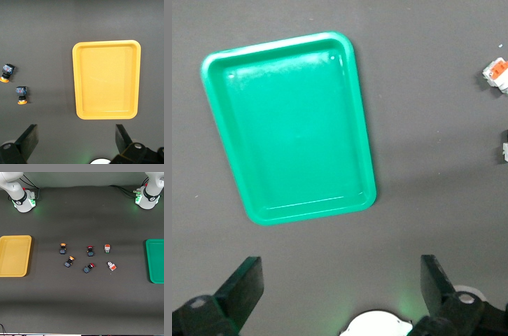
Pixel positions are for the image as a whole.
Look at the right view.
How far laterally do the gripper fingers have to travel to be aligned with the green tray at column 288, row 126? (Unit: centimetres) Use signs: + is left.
+12.7
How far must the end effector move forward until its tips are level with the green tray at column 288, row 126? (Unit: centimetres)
36.8
